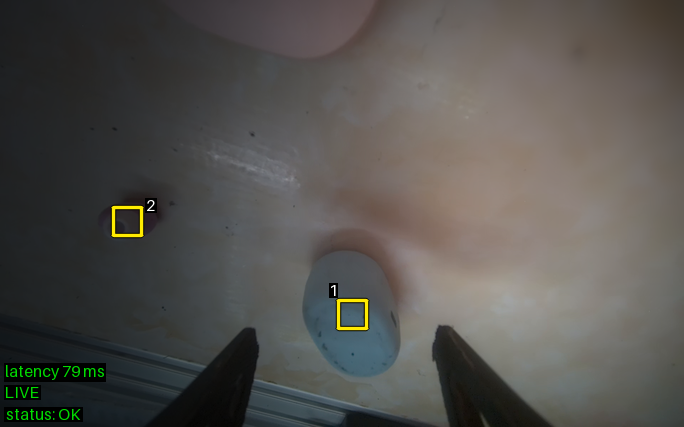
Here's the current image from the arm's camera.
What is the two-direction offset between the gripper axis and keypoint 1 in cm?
0.3 cm to the right; 0.7 cm up.
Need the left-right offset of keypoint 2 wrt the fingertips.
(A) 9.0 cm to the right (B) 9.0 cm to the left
B
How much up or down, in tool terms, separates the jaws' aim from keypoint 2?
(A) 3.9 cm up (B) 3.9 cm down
A
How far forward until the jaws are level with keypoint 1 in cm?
0.7 cm.
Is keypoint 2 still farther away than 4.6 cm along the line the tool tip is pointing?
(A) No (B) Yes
A
